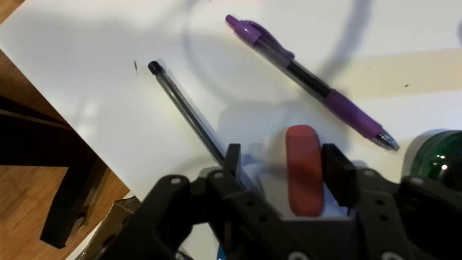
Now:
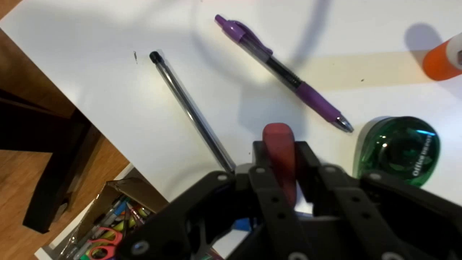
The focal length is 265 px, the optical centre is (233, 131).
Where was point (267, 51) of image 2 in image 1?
[287, 54]
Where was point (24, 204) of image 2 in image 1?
[42, 218]
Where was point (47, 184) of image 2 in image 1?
[63, 198]
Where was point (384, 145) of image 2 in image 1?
[443, 167]
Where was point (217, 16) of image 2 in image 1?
[228, 17]
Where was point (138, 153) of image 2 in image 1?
[139, 178]
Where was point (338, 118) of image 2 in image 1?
[378, 133]
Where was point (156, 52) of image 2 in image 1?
[155, 61]
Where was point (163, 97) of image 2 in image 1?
[167, 113]
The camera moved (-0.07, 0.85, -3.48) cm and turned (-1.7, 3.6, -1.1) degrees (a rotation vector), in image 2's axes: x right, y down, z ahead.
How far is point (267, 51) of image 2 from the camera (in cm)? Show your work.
In image 1: (287, 54)
Lens distortion: small
Corrected for the turn = (287, 54) rotated by (1.7, -3.6, 1.1) degrees = (272, 47)
Disparity in x = 272 - 267 = 5 px, too small to triangulate
Depth ≈ 21.4 cm
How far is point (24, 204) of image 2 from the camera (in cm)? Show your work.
In image 1: (42, 218)
Lens distortion: small
Corrected for the turn = (42, 218) rotated by (1.7, -3.6, 1.1) degrees = (16, 209)
Disparity in x = 16 - 24 = -8 px, too small to triangulate
Depth ≈ 96.8 cm
